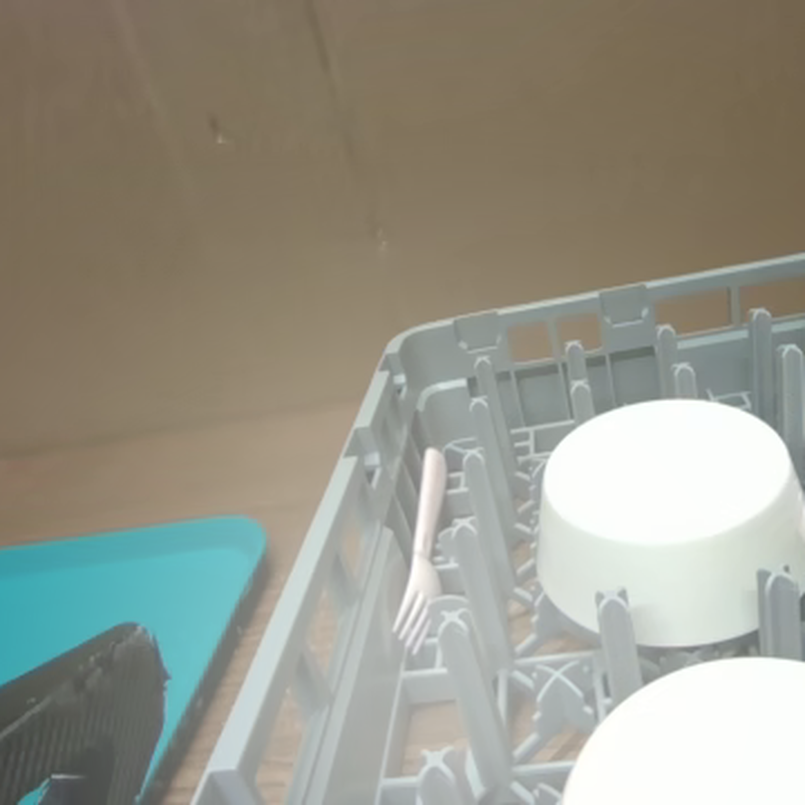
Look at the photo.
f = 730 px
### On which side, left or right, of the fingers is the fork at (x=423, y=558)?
Left.

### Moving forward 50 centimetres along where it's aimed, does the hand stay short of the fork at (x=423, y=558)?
No.

